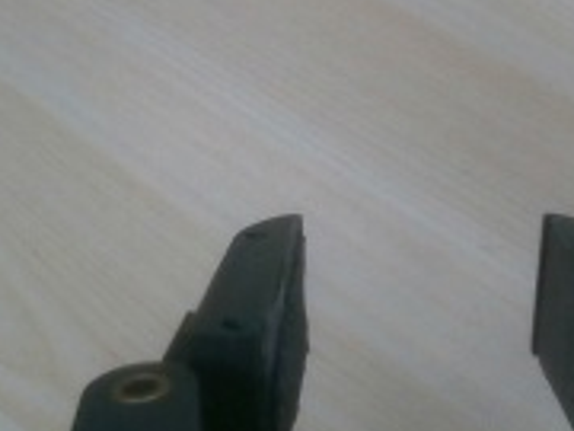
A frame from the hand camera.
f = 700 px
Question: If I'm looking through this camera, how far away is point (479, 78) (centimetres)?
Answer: 17.7cm.

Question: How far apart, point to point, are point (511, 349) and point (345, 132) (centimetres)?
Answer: 6.7cm.

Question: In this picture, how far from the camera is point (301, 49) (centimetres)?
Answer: 18.8cm.

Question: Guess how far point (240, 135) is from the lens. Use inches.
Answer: 7.0in.

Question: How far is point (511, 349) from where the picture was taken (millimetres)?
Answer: 148mm.

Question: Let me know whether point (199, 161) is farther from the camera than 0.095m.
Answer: Yes.

